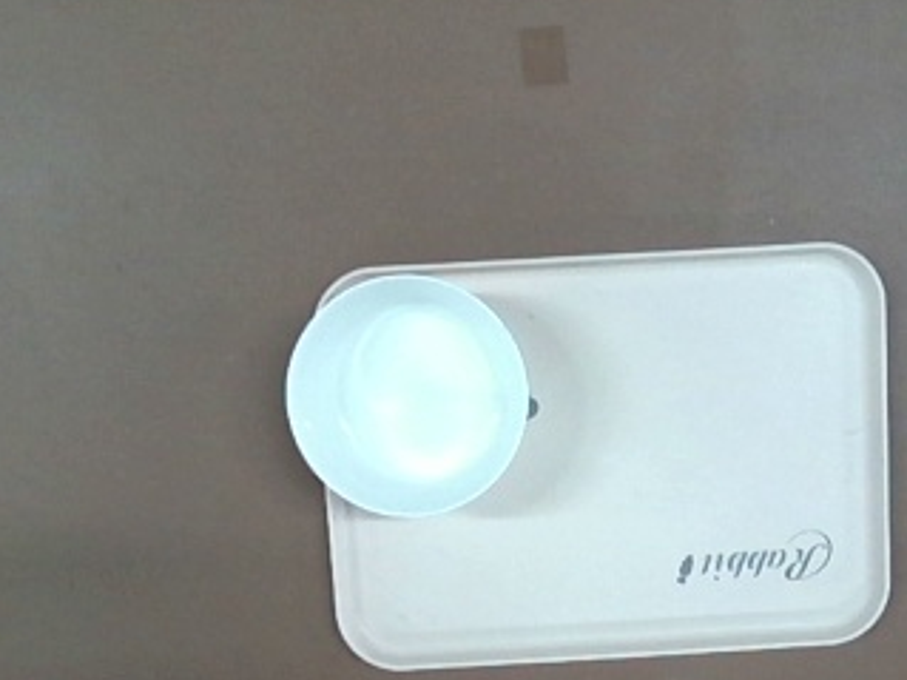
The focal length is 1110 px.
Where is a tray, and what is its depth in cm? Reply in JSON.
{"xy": [703, 462], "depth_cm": 60.1}
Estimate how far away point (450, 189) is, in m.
0.581
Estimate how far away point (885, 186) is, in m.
0.585
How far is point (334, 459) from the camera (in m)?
0.555
